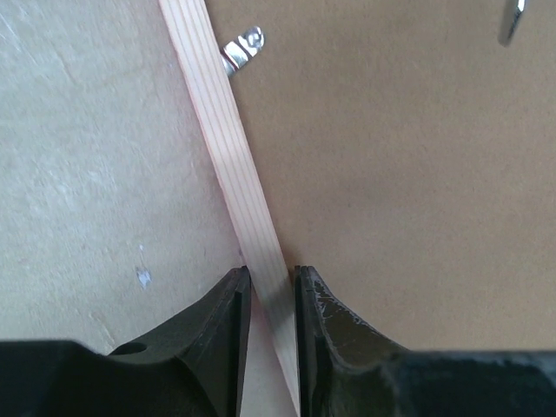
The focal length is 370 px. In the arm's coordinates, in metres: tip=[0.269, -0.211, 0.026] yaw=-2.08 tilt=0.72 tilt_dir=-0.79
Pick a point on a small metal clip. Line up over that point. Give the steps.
Small metal clip: pixel (243, 48)
Going straight down, the gripper lands at: (274, 275)
Error right in the image ≈ -0.011 m
Error up in the image ≈ 0.085 m
Image right, in the arm's axes = (cos(yaw), sin(yaw)) = (cos(-2.08), sin(-2.08)) = (-0.487, -0.873)
Image up, in the arm's axes = (-sin(yaw), cos(yaw)) = (0.873, -0.487)
Move = error right · image right + error up · image up = -0.011 · (-0.487, -0.873) + 0.085 · (0.873, -0.487) = (0.080, -0.032) m
Goal = tip + move = (0.269, -0.211) + (0.080, -0.032) = (0.349, -0.243) m
Length of the move = √(0.080² + (-0.032)²) = 0.086 m
Lined up before moving (within 0.02 m)? 0.086 ≥ 0.02, so no
